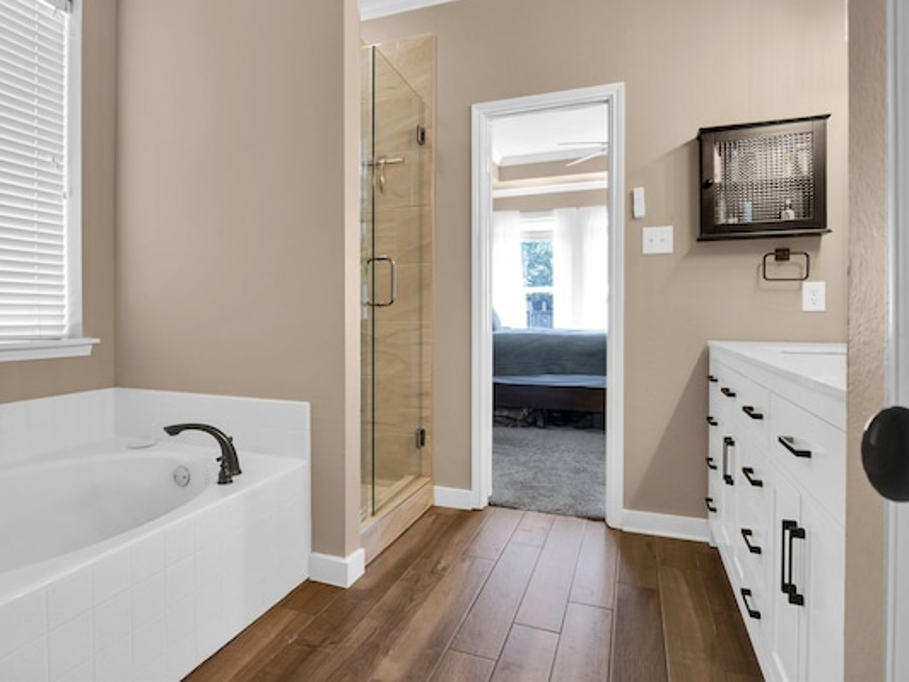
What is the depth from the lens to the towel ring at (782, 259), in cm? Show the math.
Edges: (760, 264), (810, 264)
True size parallel to the image plane: about 21.1 cm
Size in the image = 810 - 760 = 50 px
Focal length: about 610 px
Distance from the camera = focal length * true size / size in the image = 610 * 21.1 / 50 = 257.4 cm
